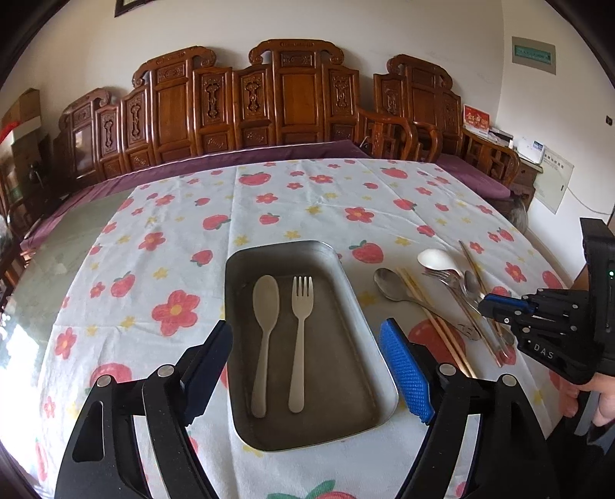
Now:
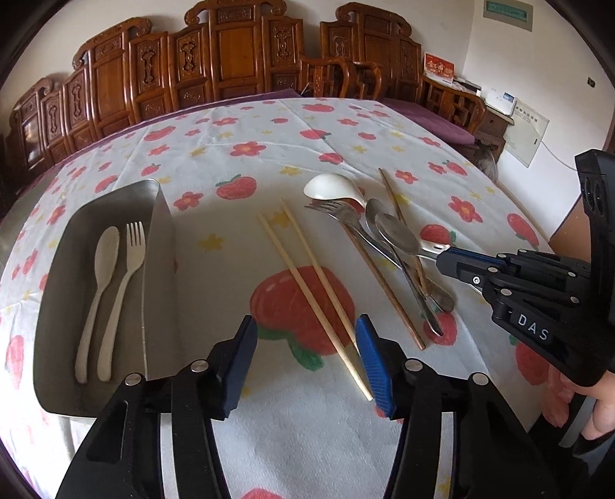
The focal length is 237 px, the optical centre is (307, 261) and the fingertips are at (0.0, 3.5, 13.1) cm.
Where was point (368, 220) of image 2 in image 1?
[465, 286]
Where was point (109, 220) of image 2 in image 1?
[261, 268]
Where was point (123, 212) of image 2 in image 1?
[279, 263]
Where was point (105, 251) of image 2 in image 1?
[264, 297]
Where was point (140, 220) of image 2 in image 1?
[309, 275]
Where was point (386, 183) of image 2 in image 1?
[466, 254]
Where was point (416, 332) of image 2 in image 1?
[497, 357]
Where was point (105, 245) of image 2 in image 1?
[263, 292]
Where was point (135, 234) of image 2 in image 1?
[302, 287]
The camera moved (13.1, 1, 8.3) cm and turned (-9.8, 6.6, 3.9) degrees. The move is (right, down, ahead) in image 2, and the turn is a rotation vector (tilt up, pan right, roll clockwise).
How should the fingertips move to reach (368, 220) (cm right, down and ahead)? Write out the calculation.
Match in image 1: (465, 286)
Lens distortion: too large to triangulate
Depth ≈ 21.7 cm
Right of the camera ≈ 5.8 cm
Down from the camera ≈ -3.9 cm
Offset = (right, down, depth) - fingertips = (5.8, -3.9, 21.7) - (0.0, 3.5, 13.1) = (5.8, -7.4, 8.6) cm
Would closing now pinch that exact spot? no
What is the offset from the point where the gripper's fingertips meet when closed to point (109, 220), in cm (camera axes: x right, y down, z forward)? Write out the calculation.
Match in image 1: (261, 268)
Lens distortion: too large to triangulate
Depth ≈ 18.5 cm
Right of the camera ≈ -21.2 cm
Down from the camera ≈ -4.4 cm
Offset = (right, down, depth) - fingertips = (-21.2, -4.4, 18.5) - (0.0, 3.5, 13.1) = (-21.2, -7.9, 5.4) cm
Would closing now pinch that exact spot? no
